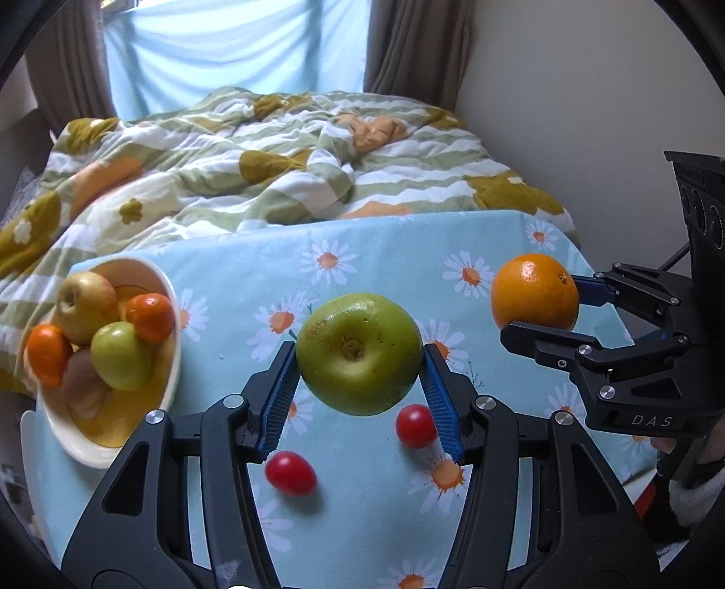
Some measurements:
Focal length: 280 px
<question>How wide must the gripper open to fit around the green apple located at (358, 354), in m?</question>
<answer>Around 0.05 metres, I'd say.</answer>
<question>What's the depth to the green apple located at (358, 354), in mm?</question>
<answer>It's 97 millimetres away.</answer>
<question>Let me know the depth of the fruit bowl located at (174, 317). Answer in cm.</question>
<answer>Around 17 centimetres.</answer>
